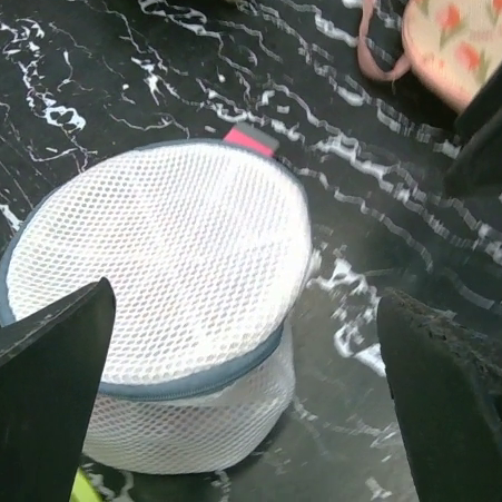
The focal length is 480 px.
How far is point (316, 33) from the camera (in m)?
0.473
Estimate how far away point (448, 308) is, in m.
0.359
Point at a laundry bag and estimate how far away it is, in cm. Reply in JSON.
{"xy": [177, 220], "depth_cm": 25.0}
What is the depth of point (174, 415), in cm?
23.0
